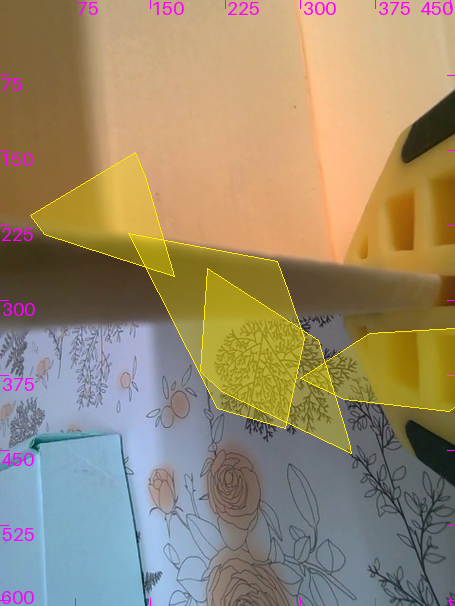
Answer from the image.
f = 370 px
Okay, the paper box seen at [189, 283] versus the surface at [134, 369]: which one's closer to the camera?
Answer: paper box seen at [189, 283]
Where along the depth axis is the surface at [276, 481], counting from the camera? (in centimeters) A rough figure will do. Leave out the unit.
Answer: 13
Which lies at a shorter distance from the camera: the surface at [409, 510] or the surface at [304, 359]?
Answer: surface at [409, 510]
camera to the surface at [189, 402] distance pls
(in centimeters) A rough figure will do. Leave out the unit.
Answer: 17
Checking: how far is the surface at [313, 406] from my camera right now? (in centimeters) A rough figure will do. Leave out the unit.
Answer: 13
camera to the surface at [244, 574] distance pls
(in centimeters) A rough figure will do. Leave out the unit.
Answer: 13
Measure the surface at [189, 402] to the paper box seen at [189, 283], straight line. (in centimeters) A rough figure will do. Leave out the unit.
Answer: 13
